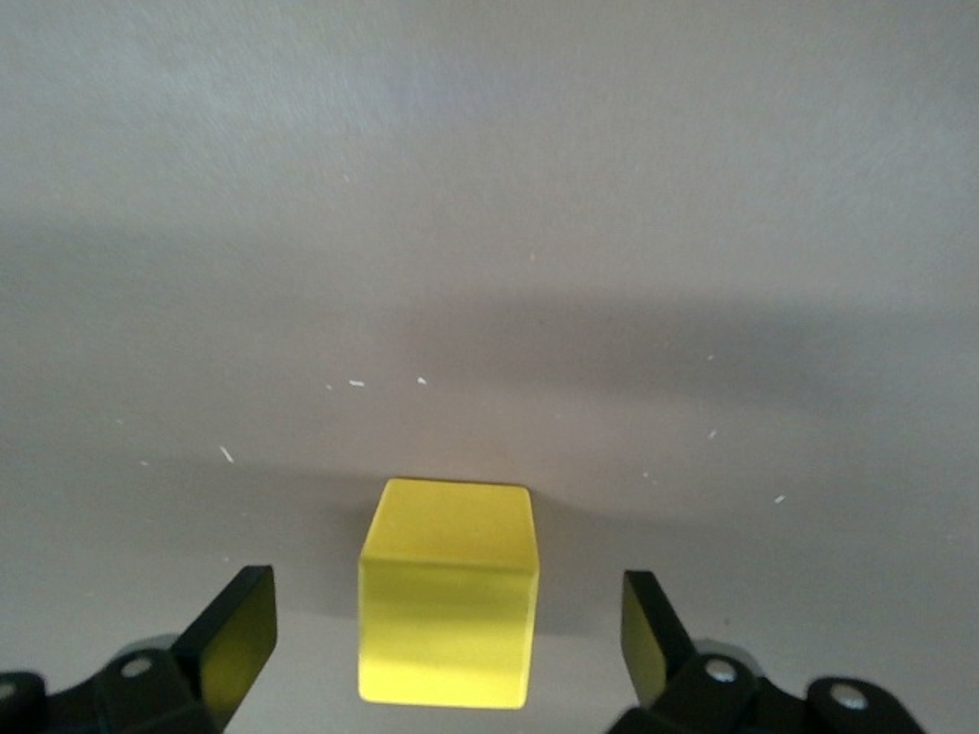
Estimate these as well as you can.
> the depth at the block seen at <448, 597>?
16.4cm.
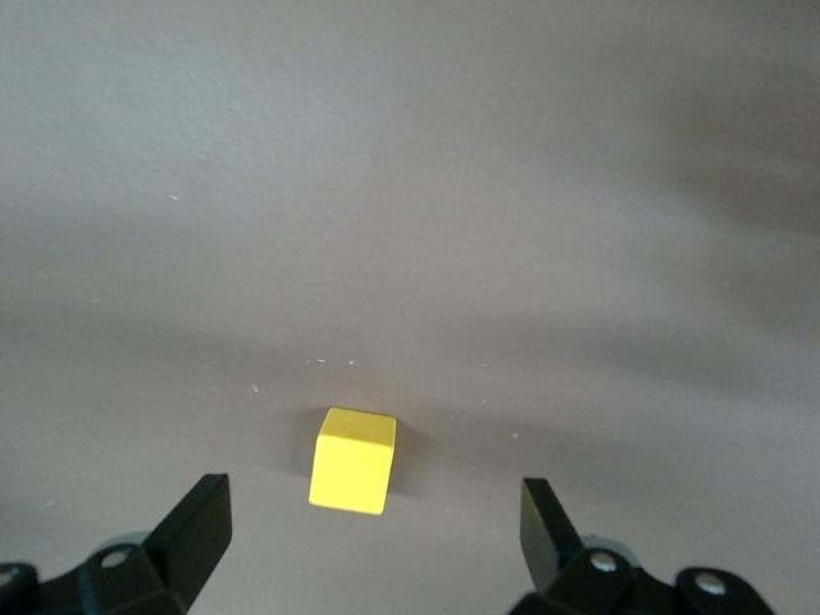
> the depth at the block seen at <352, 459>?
32.1cm.
